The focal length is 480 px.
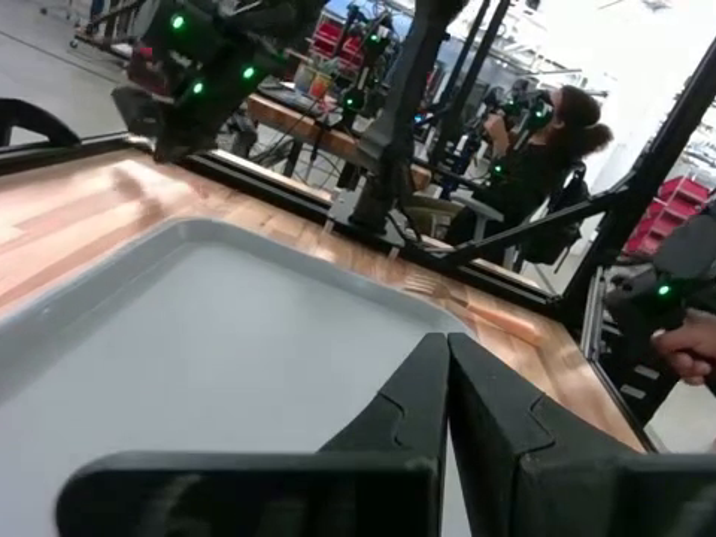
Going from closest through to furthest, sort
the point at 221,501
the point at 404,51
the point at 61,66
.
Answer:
the point at 221,501 < the point at 404,51 < the point at 61,66

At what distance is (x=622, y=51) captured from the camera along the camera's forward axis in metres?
4.685

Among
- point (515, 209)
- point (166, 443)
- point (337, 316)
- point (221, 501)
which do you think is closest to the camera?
point (221, 501)

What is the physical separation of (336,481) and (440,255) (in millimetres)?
741

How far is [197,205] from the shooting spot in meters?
0.647

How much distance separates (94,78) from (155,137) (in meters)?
4.703

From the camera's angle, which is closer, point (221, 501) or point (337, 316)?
point (221, 501)

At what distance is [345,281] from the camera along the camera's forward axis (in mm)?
573

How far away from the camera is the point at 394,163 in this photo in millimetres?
708

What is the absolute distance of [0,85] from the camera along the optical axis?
335.7cm

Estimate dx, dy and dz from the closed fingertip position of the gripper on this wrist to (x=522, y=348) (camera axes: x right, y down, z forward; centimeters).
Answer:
(20.0, 8.7, 51.8)

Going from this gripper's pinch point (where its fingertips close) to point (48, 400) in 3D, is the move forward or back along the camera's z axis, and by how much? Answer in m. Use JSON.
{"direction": "forward", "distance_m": 0.188}

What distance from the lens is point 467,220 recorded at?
2.147 metres

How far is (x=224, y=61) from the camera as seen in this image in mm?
533

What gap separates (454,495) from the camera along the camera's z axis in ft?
1.105

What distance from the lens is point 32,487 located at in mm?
246

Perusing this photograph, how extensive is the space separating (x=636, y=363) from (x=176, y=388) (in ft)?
2.453

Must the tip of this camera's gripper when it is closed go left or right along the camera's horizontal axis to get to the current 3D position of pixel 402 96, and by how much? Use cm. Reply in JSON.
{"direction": "right", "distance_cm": 4.2}

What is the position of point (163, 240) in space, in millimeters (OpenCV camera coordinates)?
(-190, -27, 495)

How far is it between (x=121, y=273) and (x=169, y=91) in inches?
9.21

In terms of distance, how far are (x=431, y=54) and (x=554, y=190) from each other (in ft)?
5.370

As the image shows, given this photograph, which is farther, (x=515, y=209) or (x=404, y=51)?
(x=515, y=209)

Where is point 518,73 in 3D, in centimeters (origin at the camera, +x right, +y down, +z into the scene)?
(172.3, -208.9, 502.7)

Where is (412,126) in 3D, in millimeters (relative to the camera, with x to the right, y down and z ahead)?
(81, -207, 700)

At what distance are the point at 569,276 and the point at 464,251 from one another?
0.611 ft

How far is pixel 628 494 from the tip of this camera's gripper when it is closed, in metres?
0.072

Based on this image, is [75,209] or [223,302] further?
[75,209]
